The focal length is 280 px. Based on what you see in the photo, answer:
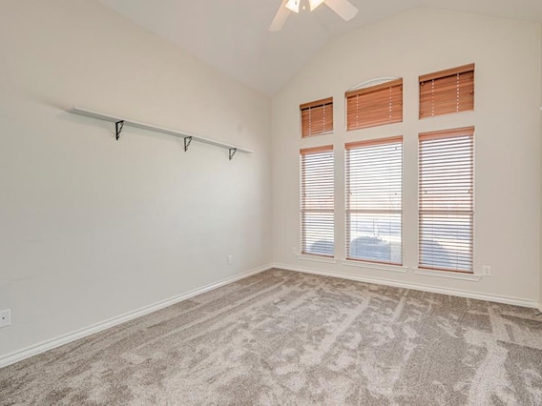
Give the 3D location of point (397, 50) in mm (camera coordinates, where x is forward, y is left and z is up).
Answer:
(3864, -1738, 2110)

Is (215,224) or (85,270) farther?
(215,224)

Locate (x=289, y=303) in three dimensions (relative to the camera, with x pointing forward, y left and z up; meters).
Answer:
(3.30, -0.22, -1.20)

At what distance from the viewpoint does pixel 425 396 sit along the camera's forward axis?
1726mm

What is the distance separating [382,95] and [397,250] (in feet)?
7.33

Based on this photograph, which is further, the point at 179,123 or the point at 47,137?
the point at 179,123

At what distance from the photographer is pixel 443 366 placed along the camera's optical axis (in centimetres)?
204

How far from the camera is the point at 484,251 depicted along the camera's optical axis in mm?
3388

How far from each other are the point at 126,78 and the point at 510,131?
429cm

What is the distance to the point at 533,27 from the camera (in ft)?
10.1

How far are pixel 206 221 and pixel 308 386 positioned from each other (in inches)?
96.5

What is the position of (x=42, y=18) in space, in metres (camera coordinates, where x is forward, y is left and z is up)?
(2.27, 1.90, 1.53)

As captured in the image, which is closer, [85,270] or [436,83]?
[85,270]

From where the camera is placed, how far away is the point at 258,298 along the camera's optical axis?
345 cm

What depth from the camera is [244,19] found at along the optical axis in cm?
346

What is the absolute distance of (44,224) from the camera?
89.1 inches

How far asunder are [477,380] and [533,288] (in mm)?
2011

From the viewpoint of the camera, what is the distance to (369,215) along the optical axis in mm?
4209

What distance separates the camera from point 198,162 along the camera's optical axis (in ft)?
12.0

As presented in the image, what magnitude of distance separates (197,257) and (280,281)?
132 centimetres

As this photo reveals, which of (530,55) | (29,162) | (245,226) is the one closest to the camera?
(29,162)

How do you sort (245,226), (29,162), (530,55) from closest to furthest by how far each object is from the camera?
(29,162)
(530,55)
(245,226)

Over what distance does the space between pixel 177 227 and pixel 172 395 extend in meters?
1.96
